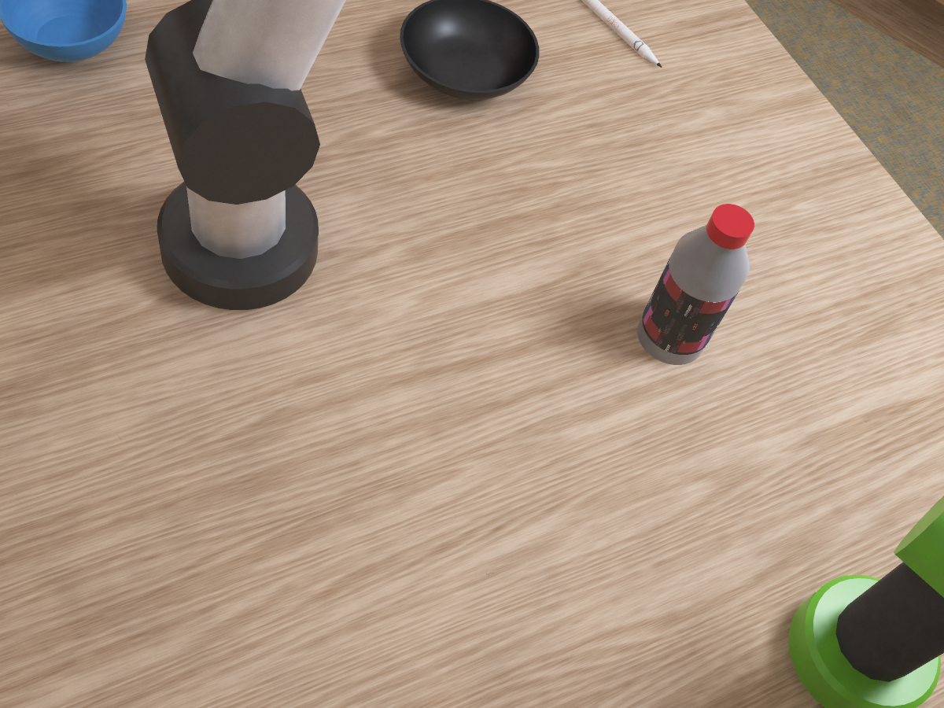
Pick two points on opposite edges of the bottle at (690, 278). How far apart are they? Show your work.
Real size ≈ 5.4 cm
Edges: (665, 266), (733, 300)
Apparent size = √((733 - 665)² + (300 - 266)²) = 76 px
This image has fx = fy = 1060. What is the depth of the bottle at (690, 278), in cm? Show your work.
Distance = focal length × real size / apparent size = 1060 × 5.4 / 76 = 75.3 cm
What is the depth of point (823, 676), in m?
0.680
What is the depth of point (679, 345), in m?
0.812
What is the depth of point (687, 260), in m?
0.753
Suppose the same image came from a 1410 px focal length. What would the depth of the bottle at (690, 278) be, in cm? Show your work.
Distance = focal length × real size / apparent size = 1410 × 5.4 / 76 = 100.2 cm
